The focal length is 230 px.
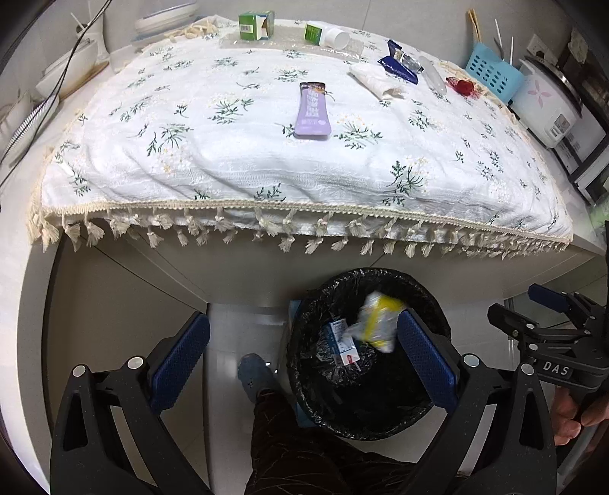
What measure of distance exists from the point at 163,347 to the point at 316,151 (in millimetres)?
155

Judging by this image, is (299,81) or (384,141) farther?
(299,81)

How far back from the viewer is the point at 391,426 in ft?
0.883

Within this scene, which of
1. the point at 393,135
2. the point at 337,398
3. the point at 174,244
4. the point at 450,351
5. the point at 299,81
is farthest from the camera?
the point at 337,398

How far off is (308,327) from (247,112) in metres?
0.285

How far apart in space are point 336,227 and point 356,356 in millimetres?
389

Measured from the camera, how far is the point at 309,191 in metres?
0.174

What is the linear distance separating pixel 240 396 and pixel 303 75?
1.031 meters

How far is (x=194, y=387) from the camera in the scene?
0.697m

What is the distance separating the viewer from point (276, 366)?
0.870 metres

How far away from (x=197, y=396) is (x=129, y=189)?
0.870m

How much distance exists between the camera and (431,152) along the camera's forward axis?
0.598 feet

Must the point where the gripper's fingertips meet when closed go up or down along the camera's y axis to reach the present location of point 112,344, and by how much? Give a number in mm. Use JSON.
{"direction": "down", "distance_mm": 118}

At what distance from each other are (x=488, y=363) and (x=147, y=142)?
5.300ft

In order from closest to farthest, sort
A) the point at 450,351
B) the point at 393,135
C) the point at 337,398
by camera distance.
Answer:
the point at 450,351 < the point at 393,135 < the point at 337,398

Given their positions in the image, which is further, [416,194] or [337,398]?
[337,398]

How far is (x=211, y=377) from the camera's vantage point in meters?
0.823

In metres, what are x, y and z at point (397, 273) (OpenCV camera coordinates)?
(0.159, 0.039, 0.366)

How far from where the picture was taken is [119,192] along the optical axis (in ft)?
0.495

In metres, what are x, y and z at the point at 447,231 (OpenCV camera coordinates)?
(0.168, -0.022, 0.234)

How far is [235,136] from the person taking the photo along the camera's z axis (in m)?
0.160

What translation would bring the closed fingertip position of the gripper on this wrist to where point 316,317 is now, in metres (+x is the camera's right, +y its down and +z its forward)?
(0.022, 0.067, 0.215)

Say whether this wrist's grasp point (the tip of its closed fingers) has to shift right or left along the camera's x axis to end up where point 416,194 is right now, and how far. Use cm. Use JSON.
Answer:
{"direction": "right", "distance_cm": 9.5}

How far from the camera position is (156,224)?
20.2 cm

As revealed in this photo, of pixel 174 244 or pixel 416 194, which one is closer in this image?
pixel 416 194

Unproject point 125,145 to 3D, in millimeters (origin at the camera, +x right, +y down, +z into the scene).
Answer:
(-158, -94, 149)

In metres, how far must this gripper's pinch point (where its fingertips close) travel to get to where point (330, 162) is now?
0.105
